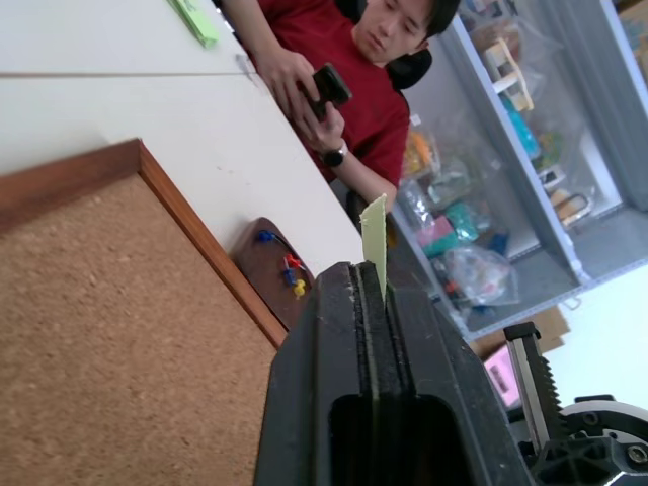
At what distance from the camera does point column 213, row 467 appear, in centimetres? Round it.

17 cm

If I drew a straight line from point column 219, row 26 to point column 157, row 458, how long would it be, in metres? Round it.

0.52 m

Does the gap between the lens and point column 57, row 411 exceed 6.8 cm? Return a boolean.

true

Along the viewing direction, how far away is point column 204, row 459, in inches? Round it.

6 in

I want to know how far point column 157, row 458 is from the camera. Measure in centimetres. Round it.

15 cm

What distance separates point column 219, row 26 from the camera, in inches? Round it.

20 in

